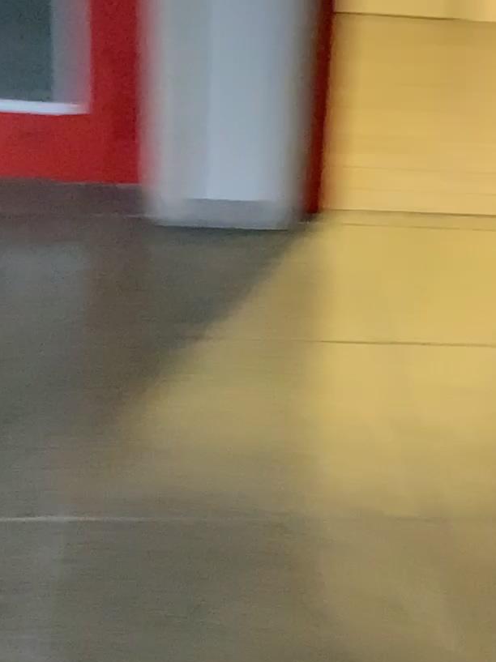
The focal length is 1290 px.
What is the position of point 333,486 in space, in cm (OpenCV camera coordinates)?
(16, 29, 236)

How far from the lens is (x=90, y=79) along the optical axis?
3519mm

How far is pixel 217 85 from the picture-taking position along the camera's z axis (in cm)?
328

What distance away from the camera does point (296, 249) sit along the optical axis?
11.0 ft

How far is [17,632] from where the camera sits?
1.97m

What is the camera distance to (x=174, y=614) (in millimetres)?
2019

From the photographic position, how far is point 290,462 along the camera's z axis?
2424 mm

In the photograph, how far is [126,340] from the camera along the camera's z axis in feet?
9.29

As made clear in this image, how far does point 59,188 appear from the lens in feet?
11.8

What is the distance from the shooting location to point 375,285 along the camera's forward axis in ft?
10.4
